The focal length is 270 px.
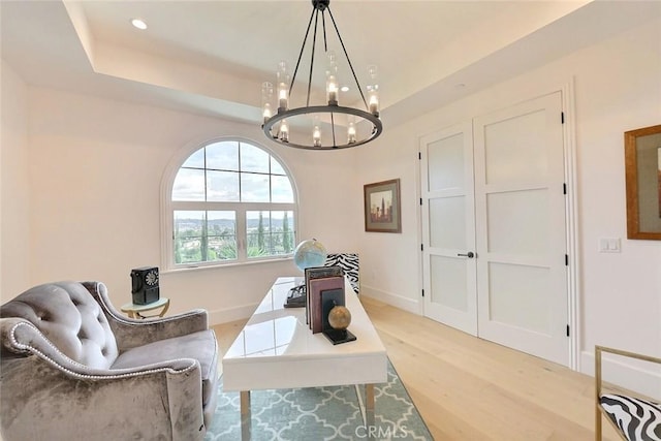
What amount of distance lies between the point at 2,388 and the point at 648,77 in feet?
12.7

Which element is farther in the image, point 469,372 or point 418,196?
point 418,196

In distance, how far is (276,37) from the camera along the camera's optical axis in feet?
7.57

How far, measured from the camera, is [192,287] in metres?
3.16

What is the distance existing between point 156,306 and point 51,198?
1459mm

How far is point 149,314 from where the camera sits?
3.02m

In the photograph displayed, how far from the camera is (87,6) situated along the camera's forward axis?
1927mm

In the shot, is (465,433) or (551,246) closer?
(465,433)

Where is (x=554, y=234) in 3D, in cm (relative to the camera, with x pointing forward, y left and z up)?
(229, -193, -12)

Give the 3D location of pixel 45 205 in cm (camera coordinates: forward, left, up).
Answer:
(250, 268, 15)

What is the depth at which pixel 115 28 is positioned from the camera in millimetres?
2152

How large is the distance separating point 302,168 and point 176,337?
2.78 metres

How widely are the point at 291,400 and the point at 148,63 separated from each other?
10.4ft

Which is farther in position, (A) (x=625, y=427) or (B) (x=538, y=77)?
(B) (x=538, y=77)

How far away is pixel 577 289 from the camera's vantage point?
215cm

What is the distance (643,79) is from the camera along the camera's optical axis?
72.6 inches

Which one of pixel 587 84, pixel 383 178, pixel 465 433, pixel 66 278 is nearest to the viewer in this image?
pixel 465 433

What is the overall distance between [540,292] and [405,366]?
4.56ft

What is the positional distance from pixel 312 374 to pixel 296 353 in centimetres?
11

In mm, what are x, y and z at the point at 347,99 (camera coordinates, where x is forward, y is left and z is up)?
(3531, -227, 1609)

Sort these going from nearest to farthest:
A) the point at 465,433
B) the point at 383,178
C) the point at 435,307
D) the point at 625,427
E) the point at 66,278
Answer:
the point at 625,427 → the point at 465,433 → the point at 66,278 → the point at 435,307 → the point at 383,178

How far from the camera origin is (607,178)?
201cm

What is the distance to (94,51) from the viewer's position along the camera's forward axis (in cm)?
225
